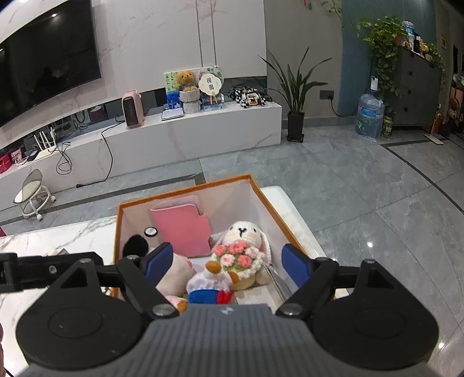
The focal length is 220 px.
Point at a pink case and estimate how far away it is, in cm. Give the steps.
Pixel: (179, 225)
Edges: (160, 234), (211, 228)
Size in pixels = √((211 − 160)² + (234 − 228)²) = 51 px
True size ≈ 8.2 cm
Distance = focal length × true size ÷ size in pixels = 220 × 8.2 ÷ 51 = 35.4 cm
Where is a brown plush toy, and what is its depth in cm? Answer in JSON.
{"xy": [184, 77], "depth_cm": 128.7}
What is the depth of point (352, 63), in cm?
153.6
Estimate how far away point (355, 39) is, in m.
1.372
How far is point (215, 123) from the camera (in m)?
1.381
